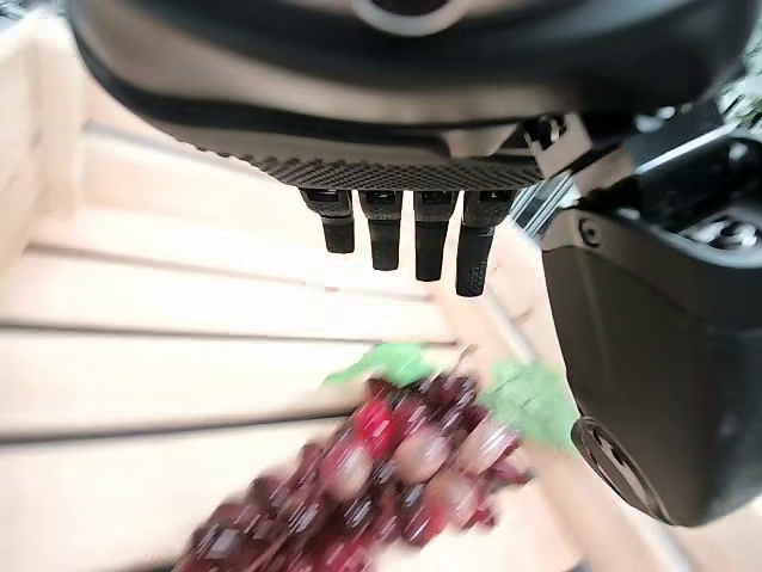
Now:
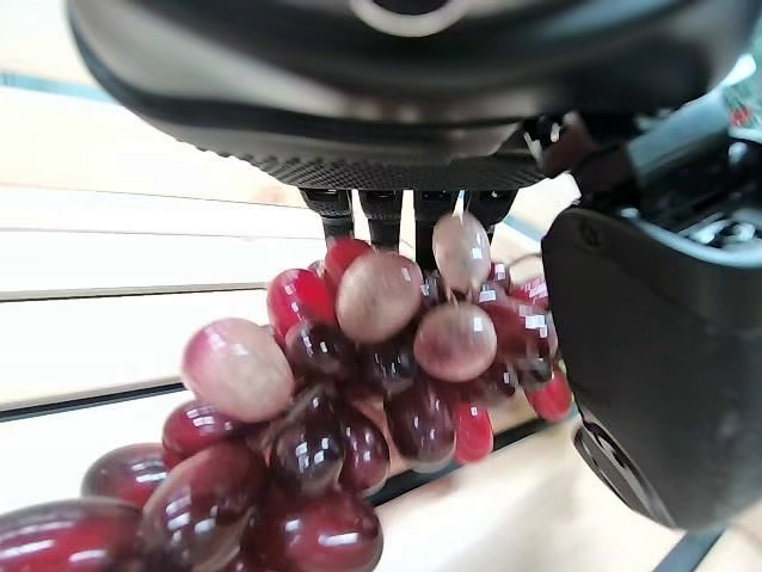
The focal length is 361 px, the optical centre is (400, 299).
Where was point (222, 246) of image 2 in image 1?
[317, 306]
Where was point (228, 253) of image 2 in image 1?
[322, 314]
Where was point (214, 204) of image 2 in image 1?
[309, 256]
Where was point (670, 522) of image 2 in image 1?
on the gripper
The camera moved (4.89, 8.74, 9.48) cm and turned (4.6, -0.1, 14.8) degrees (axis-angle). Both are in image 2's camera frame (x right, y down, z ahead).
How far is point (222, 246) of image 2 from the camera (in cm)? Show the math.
In image 1: (317, 306)
Lens distortion: small
Without the rotation = (317, 306) rotated by (-4.6, 0.1, -14.8) degrees = (325, 356)
Disparity in y = 356 - 246 = 110 px
Pixels from centre = 356 - 299 = 57 px
Depth = (focal length × move down - pixels from centre × move ahead) / disparity = (361 × 8.74 - 57 × 9.48) / 110 = (3155.14 - 540.36) / 110 = 2614.78 / 110 = 23.8 cm
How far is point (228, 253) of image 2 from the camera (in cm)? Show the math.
In image 1: (322, 314)
Lens distortion: small
Without the rotation = (322, 314) rotated by (-4.6, 0.1, -14.8) degrees = (332, 362)
Disparity in y = 362 - 253 = 109 px
Pixels from centre = 362 - 299 = 63 px
Depth = (focal length × move down - pixels from centre × move ahead) / disparity = (361 × 8.74 - 63 × 9.48) / 109 = (3155.14 - 597.24) / 109 = 2557.9 / 109 = 23.5 cm
